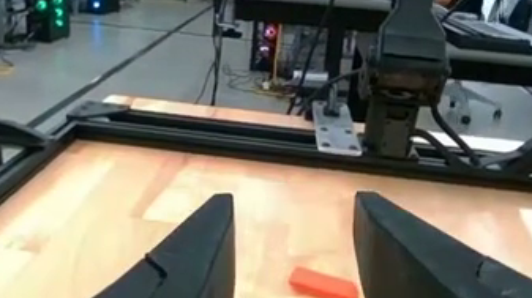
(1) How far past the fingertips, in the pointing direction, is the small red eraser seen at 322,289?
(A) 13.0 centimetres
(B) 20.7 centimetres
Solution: (B) 20.7 centimetres
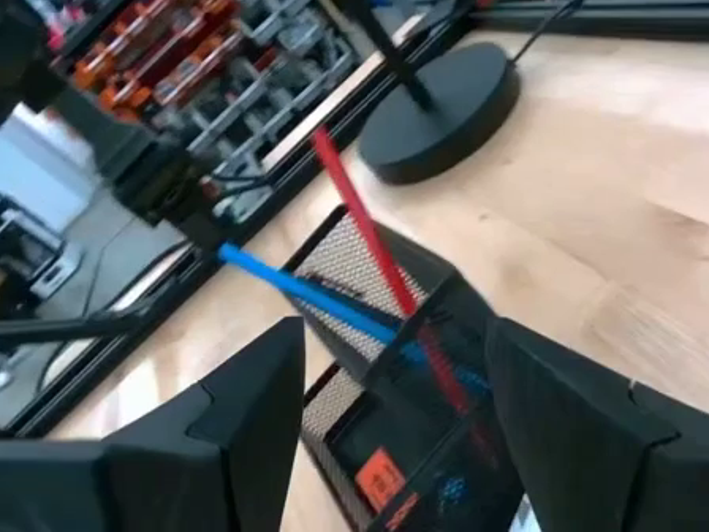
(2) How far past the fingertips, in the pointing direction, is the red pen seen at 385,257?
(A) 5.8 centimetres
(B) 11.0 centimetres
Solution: (B) 11.0 centimetres
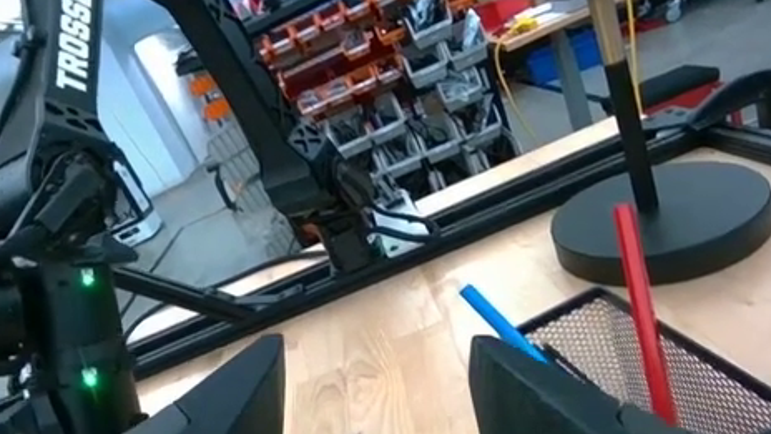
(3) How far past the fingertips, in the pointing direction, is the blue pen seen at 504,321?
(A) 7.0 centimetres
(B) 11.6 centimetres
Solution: (B) 11.6 centimetres
